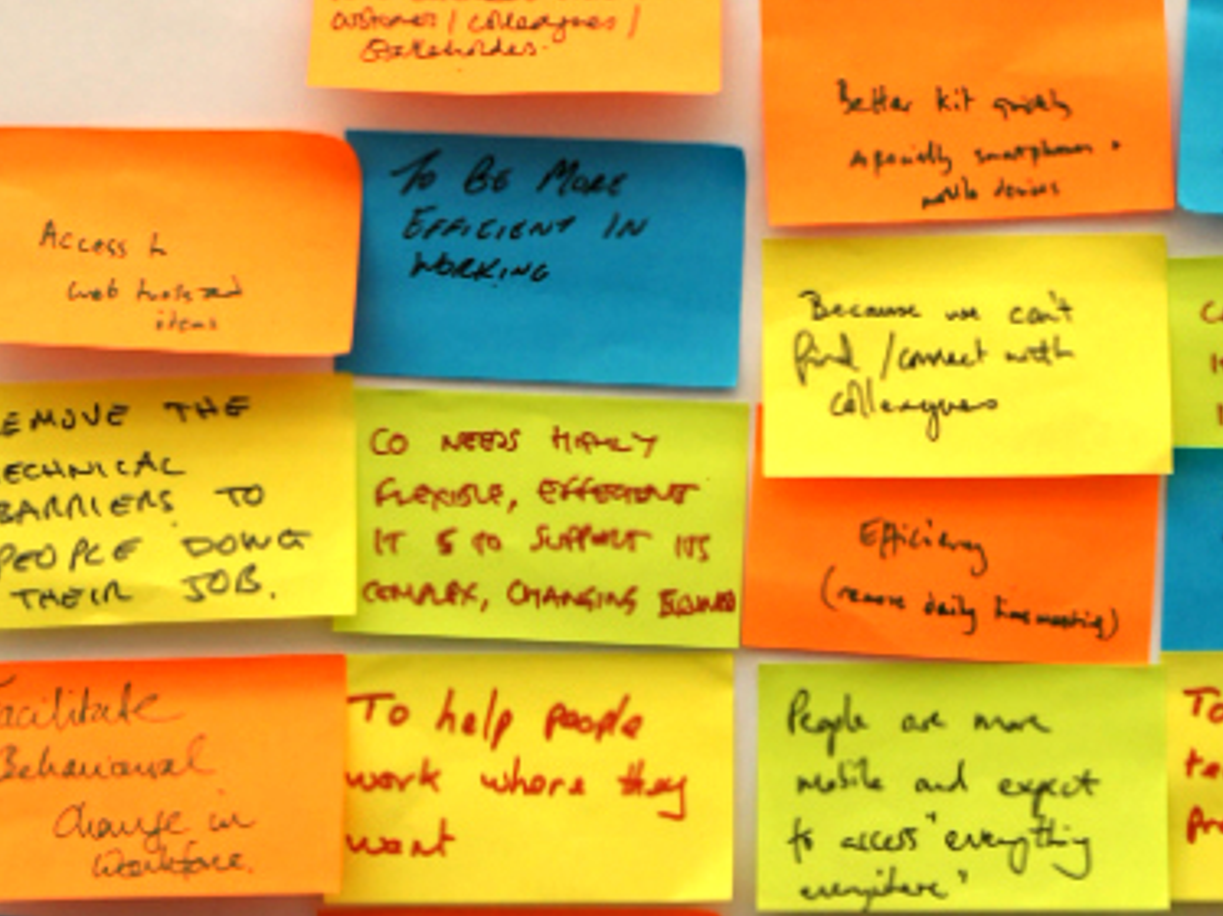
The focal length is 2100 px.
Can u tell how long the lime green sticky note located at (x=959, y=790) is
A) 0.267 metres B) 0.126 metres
B
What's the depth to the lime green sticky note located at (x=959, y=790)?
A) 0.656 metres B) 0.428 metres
A
